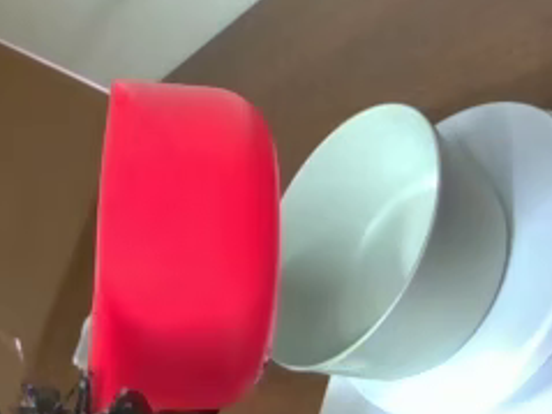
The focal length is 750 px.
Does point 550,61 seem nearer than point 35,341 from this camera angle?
Yes

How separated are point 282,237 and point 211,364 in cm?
27.5

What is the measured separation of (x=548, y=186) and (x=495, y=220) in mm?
24

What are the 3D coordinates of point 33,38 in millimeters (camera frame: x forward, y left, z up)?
(1039, 351, 246)

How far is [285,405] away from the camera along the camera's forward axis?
1.536ft

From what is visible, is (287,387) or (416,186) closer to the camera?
(416,186)

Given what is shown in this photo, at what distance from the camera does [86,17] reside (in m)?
0.955

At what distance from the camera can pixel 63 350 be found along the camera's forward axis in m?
0.909

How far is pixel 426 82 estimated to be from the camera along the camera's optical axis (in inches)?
19.28

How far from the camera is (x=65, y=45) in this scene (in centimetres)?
103.6

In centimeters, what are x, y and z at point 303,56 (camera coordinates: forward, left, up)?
(66.7, -2.1, 13.1)

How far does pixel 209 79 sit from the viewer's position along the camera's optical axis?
0.869 m

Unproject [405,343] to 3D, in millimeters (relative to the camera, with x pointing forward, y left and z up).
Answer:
(297, -45, -49)

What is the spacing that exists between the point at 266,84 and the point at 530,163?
0.407m

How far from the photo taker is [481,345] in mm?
308

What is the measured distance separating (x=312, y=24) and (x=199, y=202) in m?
0.593

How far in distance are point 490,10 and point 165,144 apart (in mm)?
394

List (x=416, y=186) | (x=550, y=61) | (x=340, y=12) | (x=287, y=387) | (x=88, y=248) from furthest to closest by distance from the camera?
(x=88, y=248) > (x=340, y=12) > (x=287, y=387) > (x=550, y=61) > (x=416, y=186)

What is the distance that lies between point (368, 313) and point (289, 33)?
0.408 meters

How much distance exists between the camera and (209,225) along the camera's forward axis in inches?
4.17

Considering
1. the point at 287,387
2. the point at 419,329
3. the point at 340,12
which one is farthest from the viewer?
the point at 340,12

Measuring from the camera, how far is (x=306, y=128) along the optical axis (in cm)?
60.3

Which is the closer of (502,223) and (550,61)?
(502,223)
